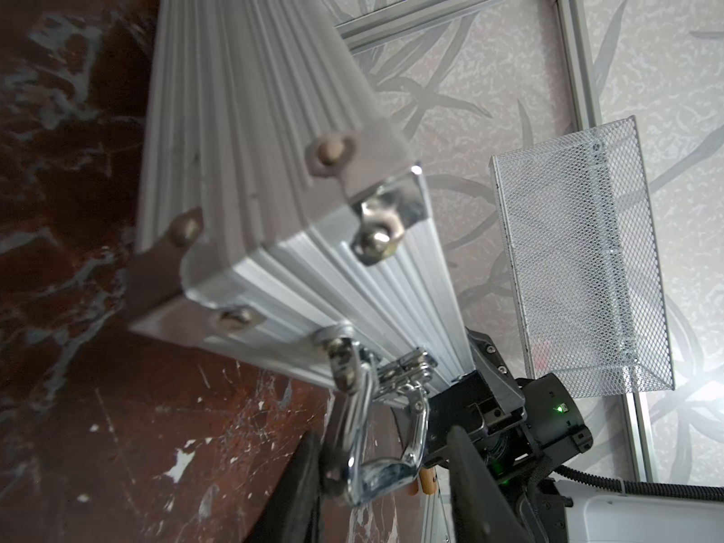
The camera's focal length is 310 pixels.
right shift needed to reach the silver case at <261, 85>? nope
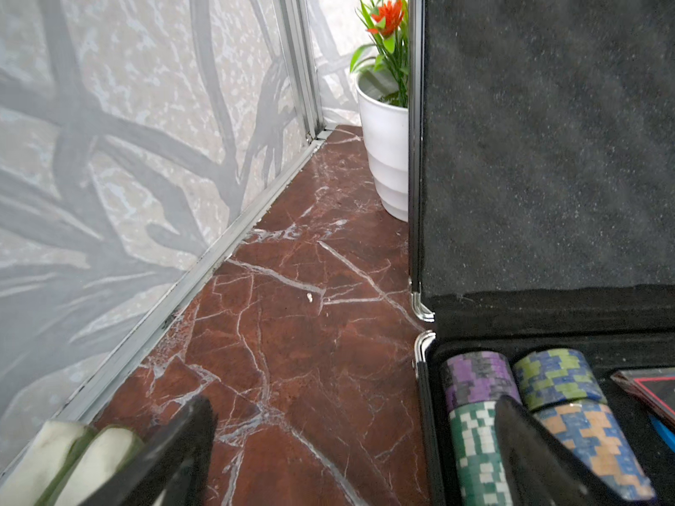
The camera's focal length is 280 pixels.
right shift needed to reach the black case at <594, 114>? yep
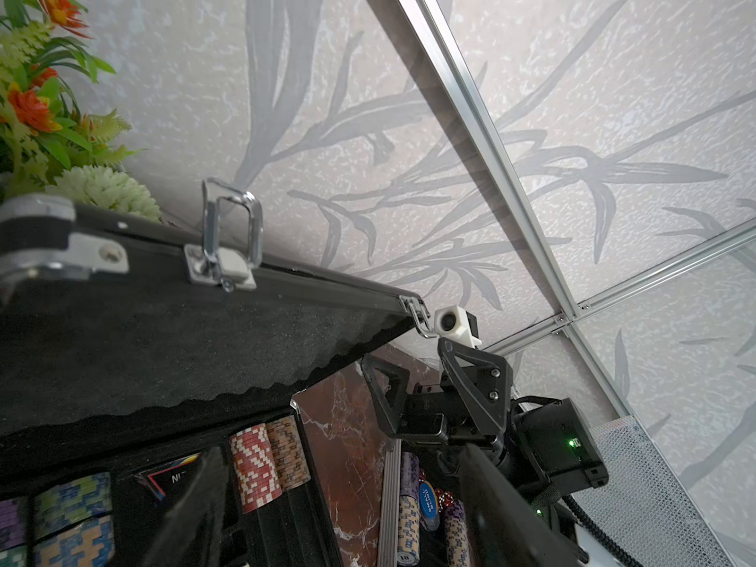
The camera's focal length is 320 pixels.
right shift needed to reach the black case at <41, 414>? nope
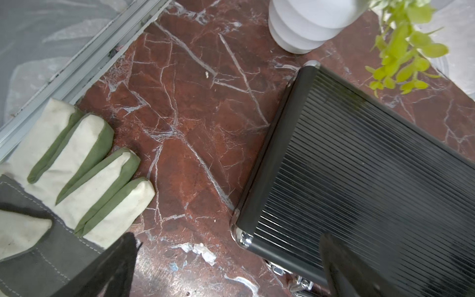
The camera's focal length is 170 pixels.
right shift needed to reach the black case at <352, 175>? yep
